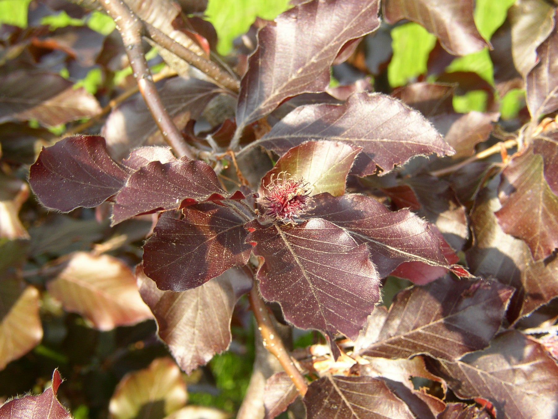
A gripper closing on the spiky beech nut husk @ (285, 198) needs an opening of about 1.7 centimetres.
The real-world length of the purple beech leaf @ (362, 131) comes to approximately 6.9 centimetres.
